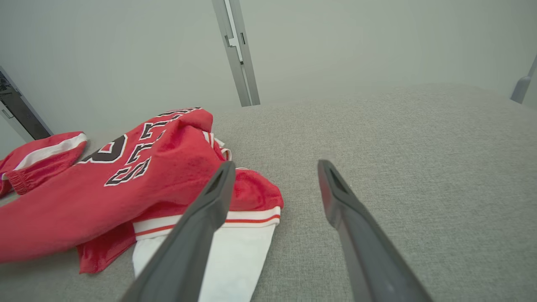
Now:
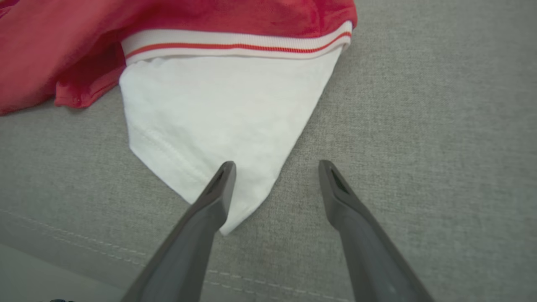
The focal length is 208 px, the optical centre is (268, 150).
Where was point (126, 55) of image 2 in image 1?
[137, 233]
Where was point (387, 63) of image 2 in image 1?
[308, 223]
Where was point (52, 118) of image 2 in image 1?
[72, 280]
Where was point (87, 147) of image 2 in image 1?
out of view
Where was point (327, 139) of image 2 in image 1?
[273, 290]
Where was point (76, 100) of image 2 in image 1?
[95, 266]
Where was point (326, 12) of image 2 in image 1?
[266, 197]
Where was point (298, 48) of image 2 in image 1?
[251, 219]
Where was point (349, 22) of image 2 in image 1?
[278, 207]
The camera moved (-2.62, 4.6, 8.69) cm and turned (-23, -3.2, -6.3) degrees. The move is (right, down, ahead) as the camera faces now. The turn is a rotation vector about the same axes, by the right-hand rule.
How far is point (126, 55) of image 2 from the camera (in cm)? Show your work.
Match in image 1: (137, 233)
Lens distortion: small
With the camera's turn undone = (137, 233) rotated by (23, 3.2, 6.3) degrees = (157, 132)
Parallax in y = 132 - 55 = 77 px
Pixels from centre = 132 - 150 = -18 px
Depth = (focal length * move down - pixels from centre * move ahead) / parallax = (208 * 4.6 - (-18) * 8.69) / 77 = (956.8 - (-156.42)) / 77 = 1113.22 / 77 = 14.5 cm
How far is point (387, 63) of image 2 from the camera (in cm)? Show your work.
Match in image 1: (308, 223)
Lens distortion: small
With the camera's turn undone = (308, 223) rotated by (23, 3.2, 6.3) degrees = (314, 141)
Parallax in y = 141 - 63 = 78 px
Pixels from centre = 141 - 150 = -9 px
Depth = (focal length * move down - pixels from centre * move ahead) / parallax = (208 * 4.6 - (-9) * 8.69) / 78 = (956.8 - (-78.21)) / 78 = 1035.01 / 78 = 13.3 cm
